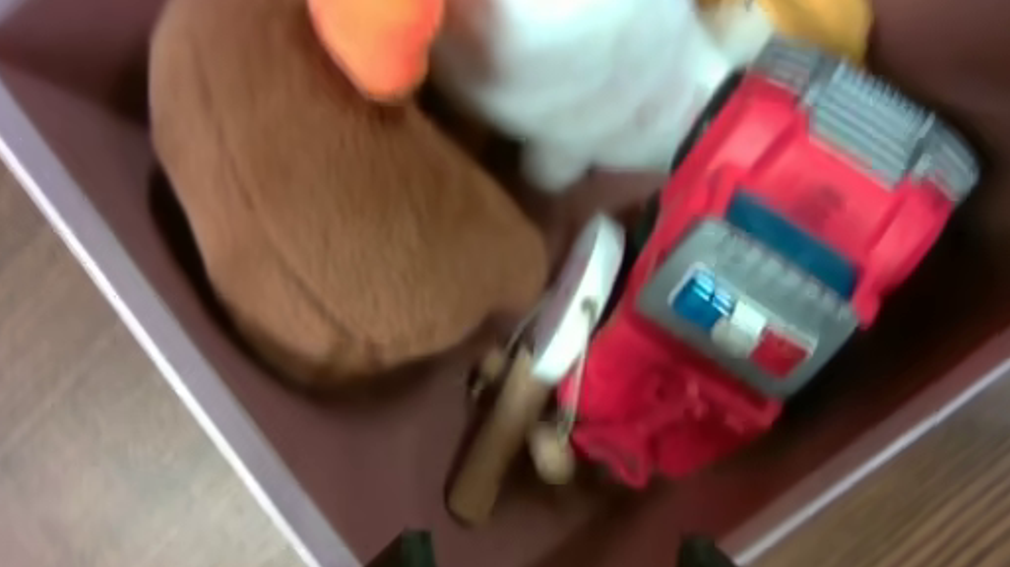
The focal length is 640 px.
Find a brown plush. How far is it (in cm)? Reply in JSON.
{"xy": [321, 237], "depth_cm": 13.3}
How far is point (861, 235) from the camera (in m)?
0.132
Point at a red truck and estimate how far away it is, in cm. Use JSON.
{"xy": [774, 276], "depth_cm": 12.6}
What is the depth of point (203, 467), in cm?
22.1
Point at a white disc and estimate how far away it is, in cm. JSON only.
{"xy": [577, 306], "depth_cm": 16.4}
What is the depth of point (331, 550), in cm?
13.2
